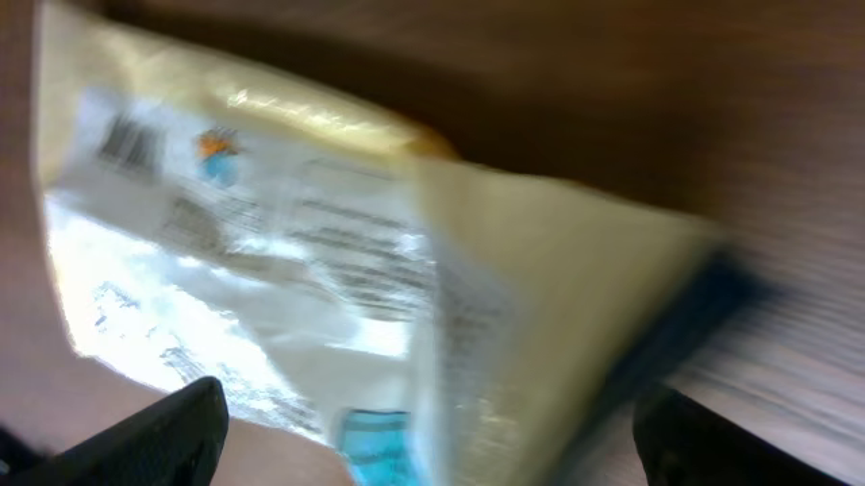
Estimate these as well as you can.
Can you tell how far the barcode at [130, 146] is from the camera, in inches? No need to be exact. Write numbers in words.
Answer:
five inches
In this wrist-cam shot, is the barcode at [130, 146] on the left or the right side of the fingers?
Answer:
left
